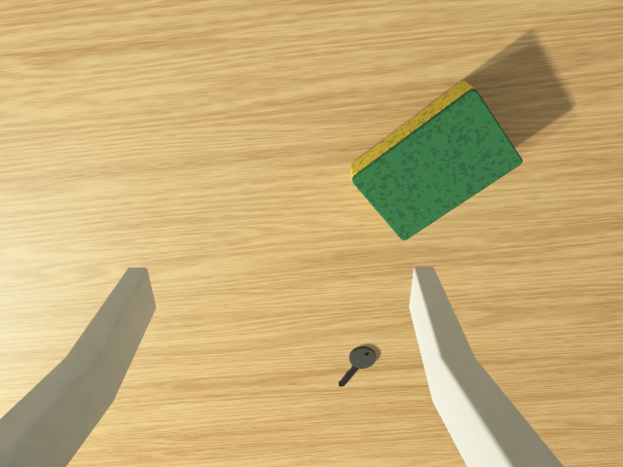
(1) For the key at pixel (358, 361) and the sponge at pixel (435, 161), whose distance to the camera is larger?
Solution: key
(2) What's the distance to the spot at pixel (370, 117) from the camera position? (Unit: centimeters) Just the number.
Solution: 31.4
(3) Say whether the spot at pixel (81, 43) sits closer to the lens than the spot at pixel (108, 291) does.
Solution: yes
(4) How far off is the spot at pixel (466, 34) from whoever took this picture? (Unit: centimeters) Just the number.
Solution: 28.8
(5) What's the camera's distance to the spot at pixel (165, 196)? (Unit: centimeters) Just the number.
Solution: 34.4
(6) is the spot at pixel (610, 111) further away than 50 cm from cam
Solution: no
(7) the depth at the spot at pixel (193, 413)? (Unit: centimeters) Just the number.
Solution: 45.5
